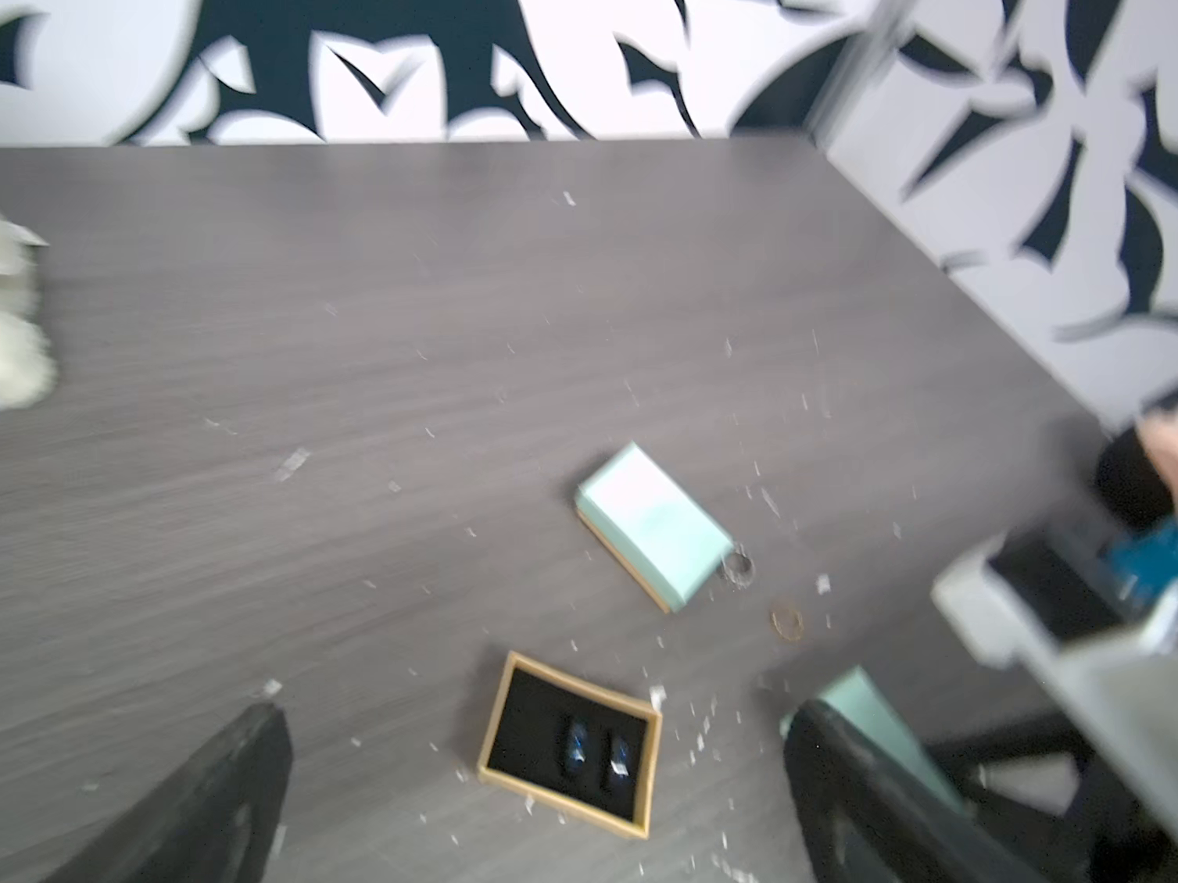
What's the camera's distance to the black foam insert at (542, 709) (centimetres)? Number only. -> 24.8
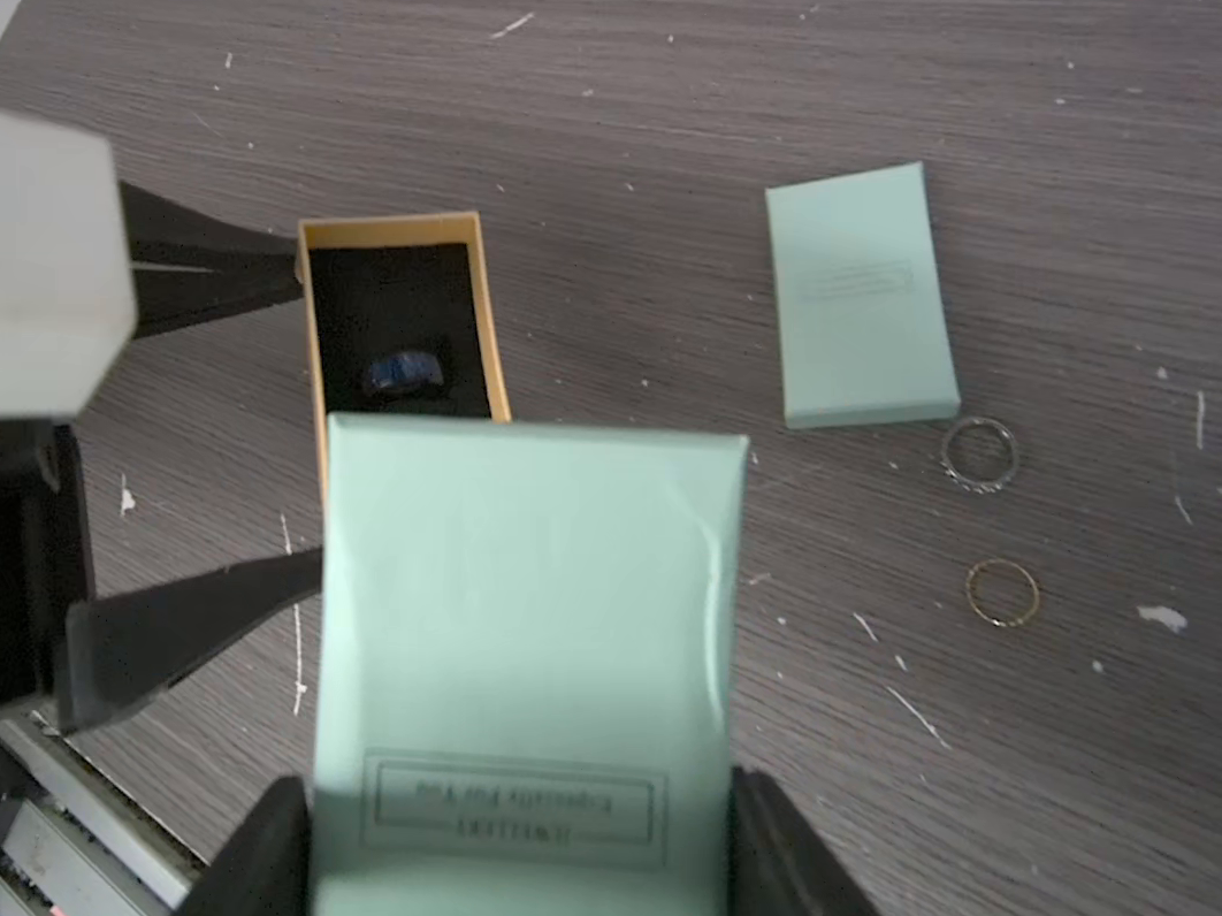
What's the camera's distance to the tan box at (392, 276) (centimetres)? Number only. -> 20.5
